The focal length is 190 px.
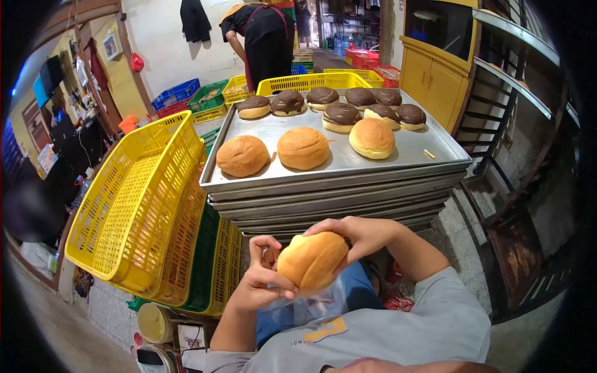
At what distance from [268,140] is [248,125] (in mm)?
130

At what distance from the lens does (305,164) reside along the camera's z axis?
15.20 inches

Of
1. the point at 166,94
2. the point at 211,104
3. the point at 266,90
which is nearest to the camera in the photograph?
the point at 266,90

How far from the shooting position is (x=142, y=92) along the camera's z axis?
2.02 meters

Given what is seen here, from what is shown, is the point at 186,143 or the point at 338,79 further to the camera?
the point at 338,79

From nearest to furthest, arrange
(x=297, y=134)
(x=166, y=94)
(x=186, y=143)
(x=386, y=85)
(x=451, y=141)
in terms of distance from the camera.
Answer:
(x=297, y=134) → (x=451, y=141) → (x=186, y=143) → (x=386, y=85) → (x=166, y=94)

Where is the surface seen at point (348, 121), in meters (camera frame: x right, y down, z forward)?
(0.142, -0.157, 0.465)

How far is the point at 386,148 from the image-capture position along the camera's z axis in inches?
15.32

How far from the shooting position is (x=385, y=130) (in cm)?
39.1

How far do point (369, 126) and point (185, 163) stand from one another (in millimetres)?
540

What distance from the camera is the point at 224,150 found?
38.8 cm

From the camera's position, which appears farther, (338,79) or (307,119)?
(338,79)

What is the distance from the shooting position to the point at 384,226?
0.835 ft

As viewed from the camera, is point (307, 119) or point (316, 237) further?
point (307, 119)

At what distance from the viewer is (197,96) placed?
1920 mm

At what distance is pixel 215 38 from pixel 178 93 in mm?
802

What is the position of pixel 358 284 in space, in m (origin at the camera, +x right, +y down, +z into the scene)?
(0.167, 0.261, 0.417)

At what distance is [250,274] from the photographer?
22.8 cm

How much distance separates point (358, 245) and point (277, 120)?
45.2 cm

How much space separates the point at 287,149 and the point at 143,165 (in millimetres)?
673

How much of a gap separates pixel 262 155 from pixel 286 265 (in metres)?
0.25

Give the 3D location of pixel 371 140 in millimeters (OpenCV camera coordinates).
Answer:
(174, -91, 394)

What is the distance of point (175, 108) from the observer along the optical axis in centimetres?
193.2
